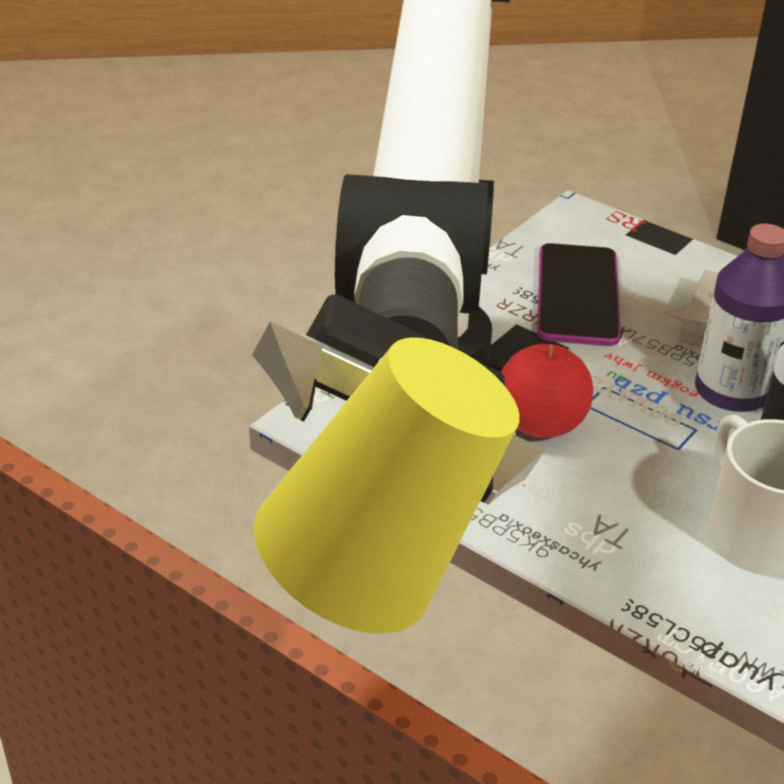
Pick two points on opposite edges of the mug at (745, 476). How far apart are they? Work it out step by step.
True span ≈ 11.1 cm
Edges: (745, 421), (745, 570)
Apparent span = 570 - 421 = 149 px
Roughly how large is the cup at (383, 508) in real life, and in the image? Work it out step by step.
True span ≈ 13.2 cm
Edges: (304, 606), (493, 374)
Apparent span = √((493 - 304)² + (606 - 374)²) = 299 px
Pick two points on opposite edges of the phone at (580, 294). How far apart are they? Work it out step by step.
True span ≈ 7.5 cm
Edges: (538, 293), (618, 295)
Apparent span = √((618 - 538)² + (295 - 293)²) = 80 px
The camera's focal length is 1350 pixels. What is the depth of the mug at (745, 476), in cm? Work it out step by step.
Depth = focal length · true span / apparent span = 1350 · 11.1 / 149 = 100.6 cm
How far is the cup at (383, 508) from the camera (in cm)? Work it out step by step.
Depth = focal length · true span / apparent span = 1350 · 13.2 / 299 = 59.6 cm
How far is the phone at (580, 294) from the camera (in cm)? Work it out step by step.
Depth = focal length · true span / apparent span = 1350 · 7.5 / 80 = 126.6 cm
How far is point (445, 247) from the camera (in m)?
0.751
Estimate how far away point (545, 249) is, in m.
1.327
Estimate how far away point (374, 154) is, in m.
3.258
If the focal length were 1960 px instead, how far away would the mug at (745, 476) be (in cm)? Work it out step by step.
Depth = focal length · true span / apparent span = 1960 · 11.1 / 149 = 146.0 cm
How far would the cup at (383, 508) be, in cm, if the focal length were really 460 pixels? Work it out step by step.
Depth = focal length · true span / apparent span = 460 · 13.2 / 299 = 20.3 cm
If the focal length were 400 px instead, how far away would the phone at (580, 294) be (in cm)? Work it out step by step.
Depth = focal length · true span / apparent span = 400 · 7.5 / 80 = 37.5 cm
